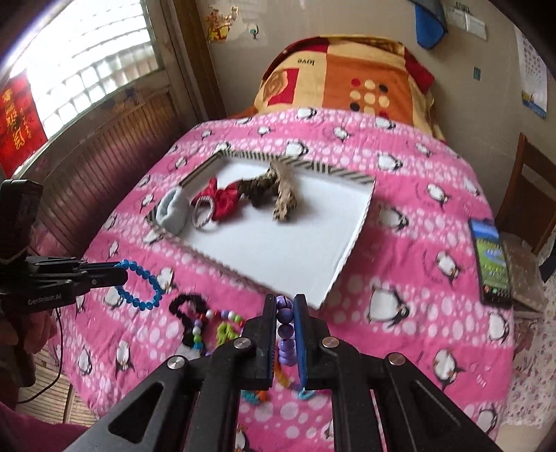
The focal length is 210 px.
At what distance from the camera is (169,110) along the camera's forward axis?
0.605 metres

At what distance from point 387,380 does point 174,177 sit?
52.9 centimetres

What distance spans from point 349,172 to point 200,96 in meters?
0.759

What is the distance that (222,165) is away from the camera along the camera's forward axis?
1.435 ft

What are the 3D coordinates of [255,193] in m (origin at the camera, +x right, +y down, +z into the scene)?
(-0.037, -0.082, 0.320)

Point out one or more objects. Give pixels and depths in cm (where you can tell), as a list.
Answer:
- phone [492,264]
- black scrunchie [186,312]: 24.7 cm
- purple bead bracelet [286,333]

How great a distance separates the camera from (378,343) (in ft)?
0.643

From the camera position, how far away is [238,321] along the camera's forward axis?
23.0cm

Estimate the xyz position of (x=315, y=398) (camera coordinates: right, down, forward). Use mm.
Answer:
(35, 151, 172)

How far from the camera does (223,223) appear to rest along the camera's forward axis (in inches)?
12.98

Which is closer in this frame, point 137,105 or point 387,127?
point 387,127

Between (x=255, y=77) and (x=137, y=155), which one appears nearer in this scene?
(x=137, y=155)

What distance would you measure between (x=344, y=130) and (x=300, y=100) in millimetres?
173

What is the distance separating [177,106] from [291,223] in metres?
0.725

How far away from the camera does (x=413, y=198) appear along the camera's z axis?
0.996 ft

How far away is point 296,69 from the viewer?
48.2cm

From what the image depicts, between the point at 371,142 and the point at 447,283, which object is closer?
the point at 447,283

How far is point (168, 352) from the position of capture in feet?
0.713
